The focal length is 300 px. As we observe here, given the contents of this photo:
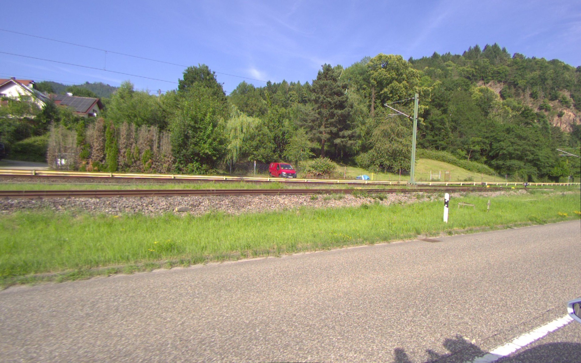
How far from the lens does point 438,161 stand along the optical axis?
74.3 meters

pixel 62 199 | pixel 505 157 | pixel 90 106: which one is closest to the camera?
pixel 62 199

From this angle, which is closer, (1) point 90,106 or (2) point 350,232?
(2) point 350,232

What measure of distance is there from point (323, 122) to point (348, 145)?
6.82m

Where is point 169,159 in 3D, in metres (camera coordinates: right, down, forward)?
(-10.50, -1.99, 25.36)

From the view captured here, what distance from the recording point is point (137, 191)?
11561 millimetres

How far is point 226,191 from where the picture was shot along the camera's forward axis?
1198cm

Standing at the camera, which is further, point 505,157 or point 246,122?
point 505,157

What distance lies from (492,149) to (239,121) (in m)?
66.9

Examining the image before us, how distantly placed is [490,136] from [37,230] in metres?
91.6

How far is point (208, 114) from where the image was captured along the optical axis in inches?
1058

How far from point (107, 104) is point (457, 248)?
1740 inches

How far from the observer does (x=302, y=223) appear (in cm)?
936

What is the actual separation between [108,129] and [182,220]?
745 inches

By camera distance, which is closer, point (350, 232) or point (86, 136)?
point (350, 232)

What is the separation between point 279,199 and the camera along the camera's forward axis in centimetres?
1196

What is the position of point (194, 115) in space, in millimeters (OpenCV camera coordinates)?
(-9028, -6027, 27421)

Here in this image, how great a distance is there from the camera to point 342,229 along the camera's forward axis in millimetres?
7892

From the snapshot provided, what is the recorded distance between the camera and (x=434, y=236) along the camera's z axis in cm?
873

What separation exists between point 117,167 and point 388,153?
45958 millimetres

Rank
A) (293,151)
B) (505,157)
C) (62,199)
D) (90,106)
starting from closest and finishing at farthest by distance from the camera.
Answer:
(62,199), (293,151), (90,106), (505,157)

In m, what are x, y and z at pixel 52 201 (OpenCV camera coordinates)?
(-6.60, 0.47, 8.17)

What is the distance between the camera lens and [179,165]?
2639 centimetres
